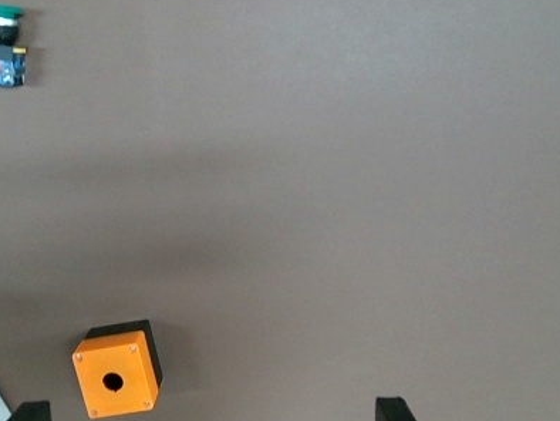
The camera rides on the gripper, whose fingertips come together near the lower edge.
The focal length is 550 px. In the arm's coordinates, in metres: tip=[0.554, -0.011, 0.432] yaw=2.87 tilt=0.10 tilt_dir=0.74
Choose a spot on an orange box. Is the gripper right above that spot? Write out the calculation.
Orange box: pixel (115, 361)
Going straight down, the gripper lands at: (257, 183)
Gap right in the image ≈ -0.150 m
Gap up in the image ≈ -0.179 m
Image right, in the arm's axes = (cos(yaw), sin(yaw)) = (cos(2.87), sin(2.87)) = (-0.963, 0.268)
Image up, in the arm's axes = (-sin(yaw), cos(yaw)) = (-0.268, -0.963)
Move = gap right × image right + gap up × image up = -0.150 × (-0.963, 0.268) + (-0.179) × (-0.268, -0.963) = (0.192, 0.132) m
New position = tip + move = (0.554, -0.011) + (0.192, 0.132) = (0.746, 0.121) m
Distance to move = √(0.192² + 0.132²) = 0.233 m
Lined up (within 0.02 m)? 0.233 ≥ 0.02, so no
